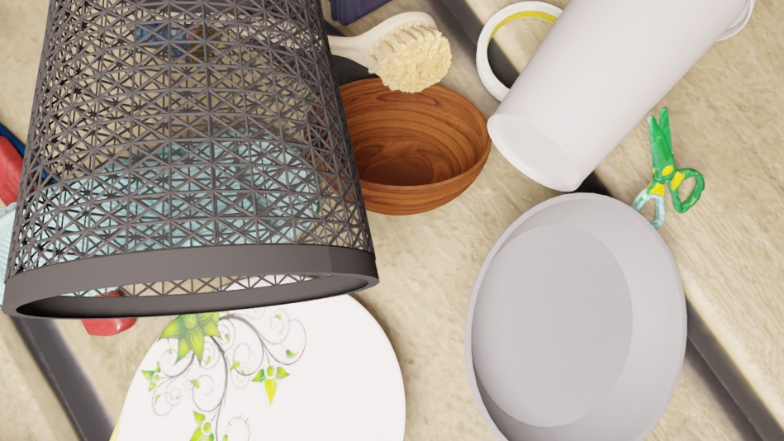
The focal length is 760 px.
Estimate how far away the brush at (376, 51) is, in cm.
62.1
